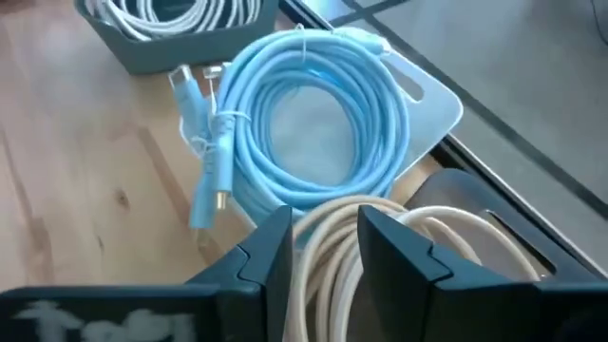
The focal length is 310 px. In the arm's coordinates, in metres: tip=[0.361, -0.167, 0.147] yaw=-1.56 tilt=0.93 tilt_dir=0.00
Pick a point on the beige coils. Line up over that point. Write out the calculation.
Beige coils: at (349, 273)
Where the gripper would land: (319, 275)
Error right in the image ≈ 0.015 m
Error up in the image ≈ 0.000 m
Image right, in the arm's axes = (cos(yaw), sin(yaw)) = (cos(-1.56), sin(-1.56)) = (0.011, -1.000)
Image up, in the arm's axes = (-sin(yaw), cos(yaw)) = (1.000, 0.011)
Move = error right * image right + error up * image up = 0.015 * (0.011, -1.000) + 0.000 * (1.000, 0.011) = (0.000, -0.015) m
Goal = tip + move = (0.361, -0.167) + (0.000, -0.015) = (0.361, -0.182) m
Length of the move = sqrt(0.000^2 + (-0.015)^2) = 0.015 m
Already lined up (within 0.02 m)? 0.015 < 0.02, so yes
